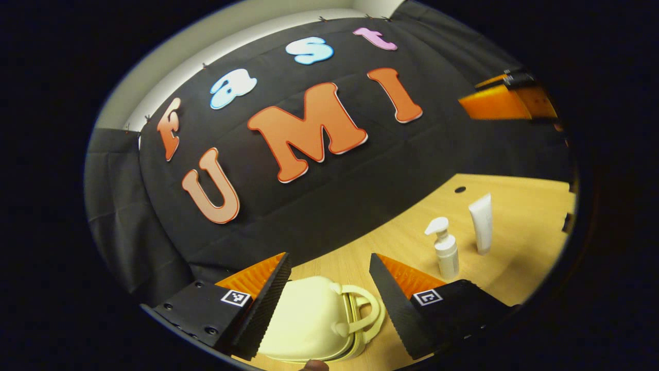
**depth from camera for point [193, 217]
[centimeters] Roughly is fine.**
60 centimeters.

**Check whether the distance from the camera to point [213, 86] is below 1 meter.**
Yes.

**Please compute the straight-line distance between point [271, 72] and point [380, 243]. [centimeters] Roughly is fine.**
96 centimeters.

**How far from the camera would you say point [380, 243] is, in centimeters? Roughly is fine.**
60 centimeters.

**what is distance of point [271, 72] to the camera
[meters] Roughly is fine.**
0.53 meters.

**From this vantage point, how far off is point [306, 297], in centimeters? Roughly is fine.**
30 centimeters.

